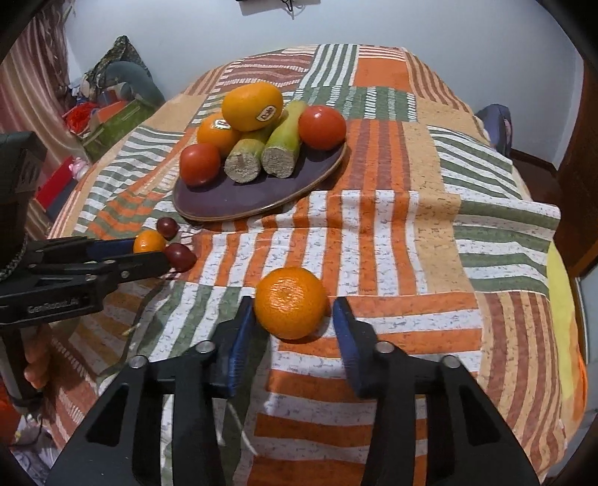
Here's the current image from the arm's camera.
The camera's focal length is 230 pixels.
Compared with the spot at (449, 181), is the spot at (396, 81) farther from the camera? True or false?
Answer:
True
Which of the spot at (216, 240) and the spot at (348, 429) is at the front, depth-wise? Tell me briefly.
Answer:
Should be the spot at (348, 429).
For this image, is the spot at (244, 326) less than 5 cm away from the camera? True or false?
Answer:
False
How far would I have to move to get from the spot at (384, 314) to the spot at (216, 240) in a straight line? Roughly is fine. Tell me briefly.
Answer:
Best guess: 13 cm.
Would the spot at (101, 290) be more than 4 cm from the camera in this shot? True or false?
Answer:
True
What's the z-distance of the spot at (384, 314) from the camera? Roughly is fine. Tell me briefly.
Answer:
About 11 cm.
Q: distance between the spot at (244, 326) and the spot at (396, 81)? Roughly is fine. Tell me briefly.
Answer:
Straight line: 47 cm.
